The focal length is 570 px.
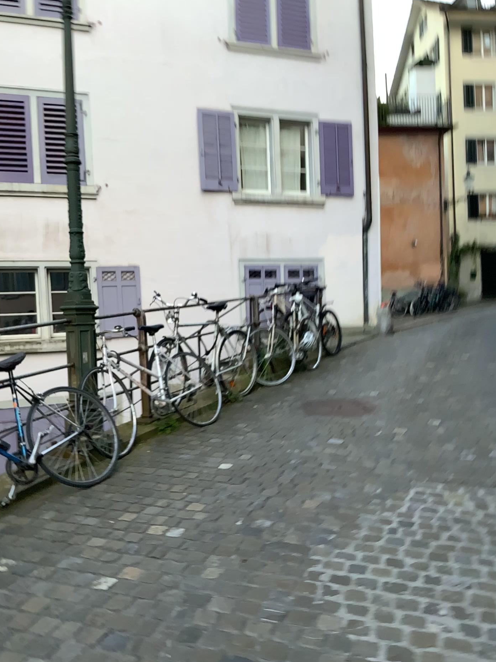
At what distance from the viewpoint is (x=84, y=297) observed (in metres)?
4.06

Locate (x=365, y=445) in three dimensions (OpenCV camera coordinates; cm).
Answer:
(84, 82, 410)

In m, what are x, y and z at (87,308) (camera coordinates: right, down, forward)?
(-1.14, -0.16, 4.05)

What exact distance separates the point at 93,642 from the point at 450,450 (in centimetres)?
275

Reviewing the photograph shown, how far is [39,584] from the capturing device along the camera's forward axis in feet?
7.87

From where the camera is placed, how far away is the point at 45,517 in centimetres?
306

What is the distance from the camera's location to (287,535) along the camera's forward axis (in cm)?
277

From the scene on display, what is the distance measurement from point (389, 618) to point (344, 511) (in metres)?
0.92

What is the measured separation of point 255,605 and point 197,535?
65 centimetres

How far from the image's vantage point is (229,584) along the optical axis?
7.75ft

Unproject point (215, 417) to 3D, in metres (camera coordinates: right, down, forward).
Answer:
(-0.28, 0.76, 4.96)

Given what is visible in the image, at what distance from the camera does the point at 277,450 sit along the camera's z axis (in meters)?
4.05

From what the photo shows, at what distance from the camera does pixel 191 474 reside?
3.63 meters

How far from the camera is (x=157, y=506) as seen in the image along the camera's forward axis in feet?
10.3

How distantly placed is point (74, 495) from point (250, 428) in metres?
1.64

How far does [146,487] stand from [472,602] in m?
1.92

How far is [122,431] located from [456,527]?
8.62 feet

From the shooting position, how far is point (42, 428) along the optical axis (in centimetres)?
339
